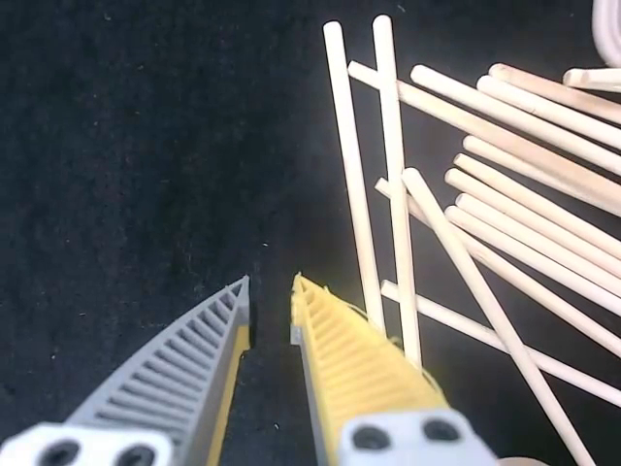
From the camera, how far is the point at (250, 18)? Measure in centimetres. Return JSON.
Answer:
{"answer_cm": 14.7}
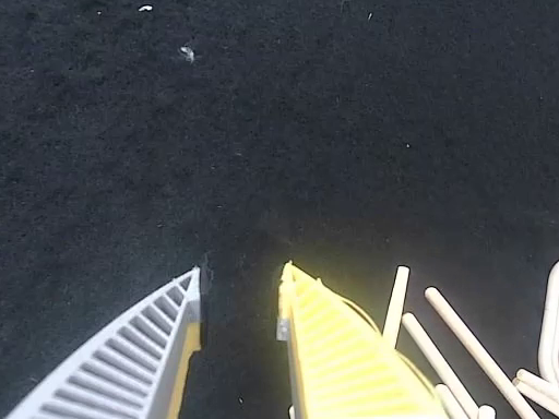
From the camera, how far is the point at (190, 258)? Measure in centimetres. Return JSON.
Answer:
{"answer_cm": 19.0}
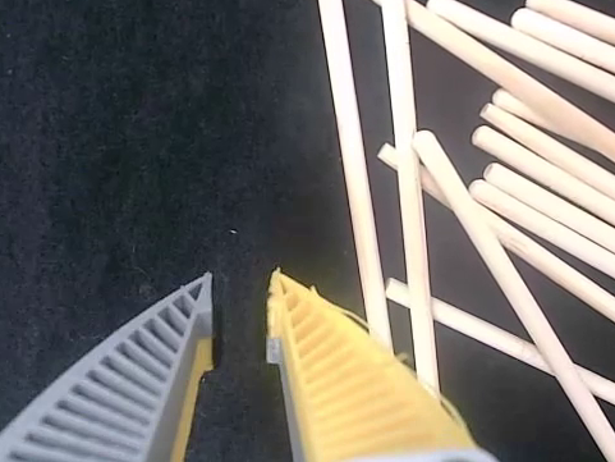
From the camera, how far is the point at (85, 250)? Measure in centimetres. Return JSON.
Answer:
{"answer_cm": 15.6}
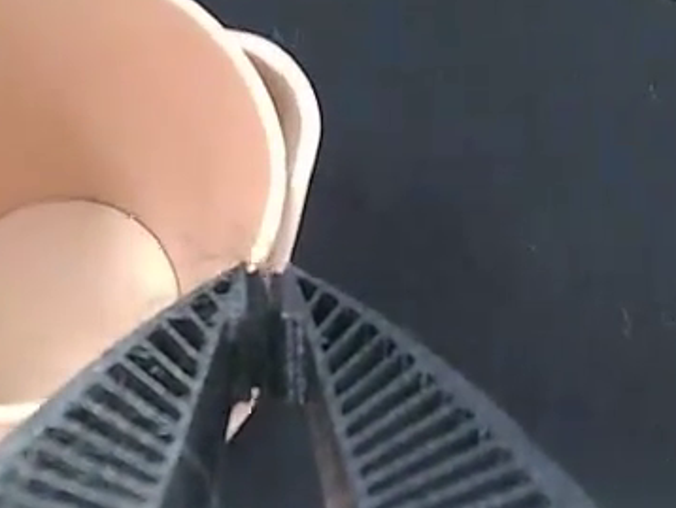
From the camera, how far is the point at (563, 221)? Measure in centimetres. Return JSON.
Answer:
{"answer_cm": 33.4}
